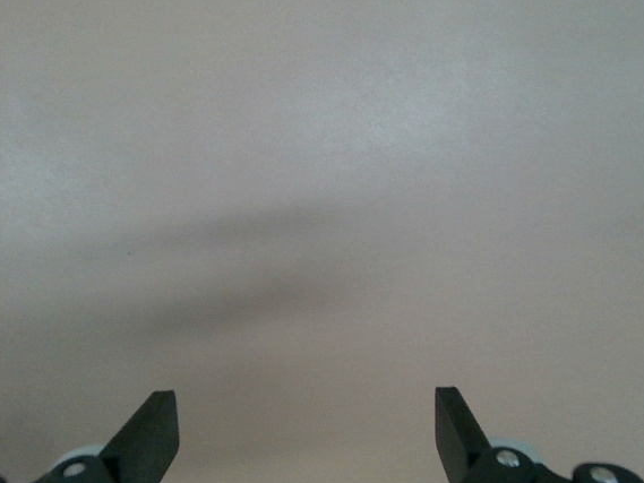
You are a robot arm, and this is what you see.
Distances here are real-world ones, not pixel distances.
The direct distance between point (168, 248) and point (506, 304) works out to 17.5 inches.
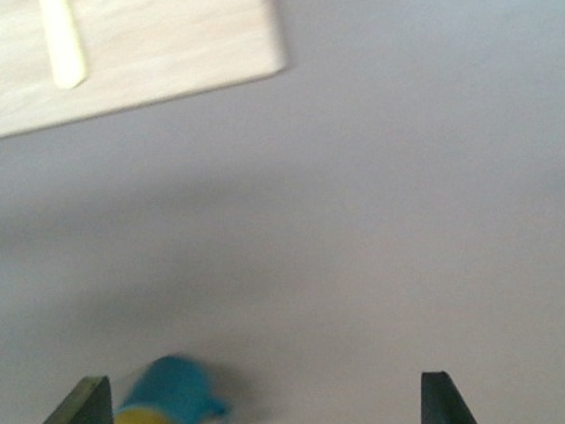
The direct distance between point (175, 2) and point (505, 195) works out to 14.1 inches.
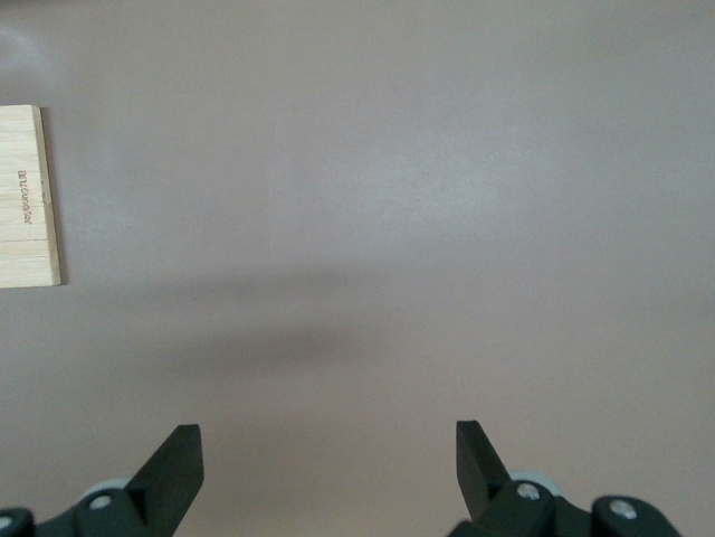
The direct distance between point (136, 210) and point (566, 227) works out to 22.8 inches.
